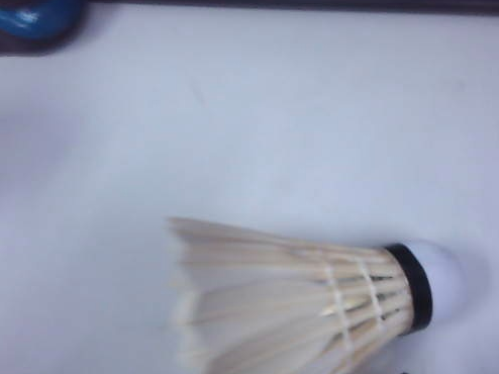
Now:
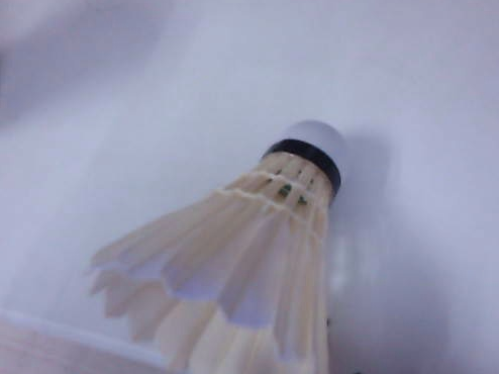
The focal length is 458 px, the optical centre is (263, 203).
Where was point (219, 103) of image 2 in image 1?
[125, 222]
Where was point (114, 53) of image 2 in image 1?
[9, 161]
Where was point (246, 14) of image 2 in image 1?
[157, 123]
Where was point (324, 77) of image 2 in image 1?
[237, 195]
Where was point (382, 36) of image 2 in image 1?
[293, 153]
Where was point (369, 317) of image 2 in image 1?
out of view
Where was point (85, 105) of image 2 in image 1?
out of view
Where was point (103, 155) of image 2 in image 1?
out of view
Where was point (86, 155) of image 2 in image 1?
out of view
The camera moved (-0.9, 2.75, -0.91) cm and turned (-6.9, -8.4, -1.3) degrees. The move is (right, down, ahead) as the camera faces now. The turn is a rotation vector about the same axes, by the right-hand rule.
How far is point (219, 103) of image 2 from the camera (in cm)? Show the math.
In image 1: (125, 222)
Lens distortion: small
With the camera's turn undone = (125, 222) rotated by (6.9, 8.4, 1.3) degrees = (196, 165)
Disparity in y = 165 - 103 = 62 px
Pixels from centre = 165 - 203 = -38 px
Depth = (focal length * move down - pixels from centre * move ahead) / disparity = (458 * 2.75 - (-38) * (-0.91)) / 62 = (1259.5 - 34.58) / 62 = 1224.92 / 62 = 19.8 cm
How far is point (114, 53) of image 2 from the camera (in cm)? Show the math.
In image 1: (9, 161)
Lens distortion: small
With the camera's turn undone = (9, 161) rotated by (6.9, 8.4, 1.3) degrees = (89, 104)
Disparity in y = 104 - 53 = 51 px
Pixels from centre = 104 - 203 = -99 px
Depth = (focal length * move down - pixels from centre * move ahead) / disparity = (458 * 2.75 - (-99) * (-0.91)) / 51 = (1259.5 - 90.09) / 51 = 1169.41 / 51 = 22.9 cm
